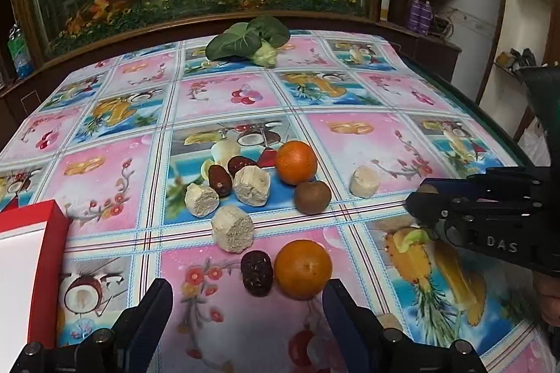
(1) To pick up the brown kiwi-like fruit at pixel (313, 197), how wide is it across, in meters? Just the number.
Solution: 0.026
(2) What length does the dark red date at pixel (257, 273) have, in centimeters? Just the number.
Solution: 2.7
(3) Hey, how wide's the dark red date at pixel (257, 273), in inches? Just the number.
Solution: 0.7
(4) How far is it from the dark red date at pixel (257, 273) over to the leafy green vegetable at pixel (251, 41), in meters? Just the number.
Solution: 0.366
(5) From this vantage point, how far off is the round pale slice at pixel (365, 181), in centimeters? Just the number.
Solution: 18.4
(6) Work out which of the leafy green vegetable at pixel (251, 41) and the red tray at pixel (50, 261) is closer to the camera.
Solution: red tray
